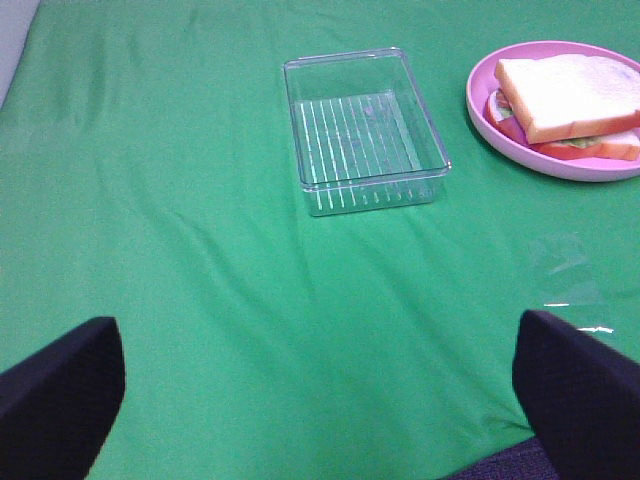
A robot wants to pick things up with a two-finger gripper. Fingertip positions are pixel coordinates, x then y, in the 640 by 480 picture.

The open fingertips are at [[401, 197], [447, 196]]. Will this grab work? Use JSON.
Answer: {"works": false, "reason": "finger_hits_object"}

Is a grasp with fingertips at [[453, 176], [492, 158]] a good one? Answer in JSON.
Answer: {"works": false, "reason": "finger_hits_object"}

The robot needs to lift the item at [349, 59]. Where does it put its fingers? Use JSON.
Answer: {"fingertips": [[394, 131], [435, 108]]}

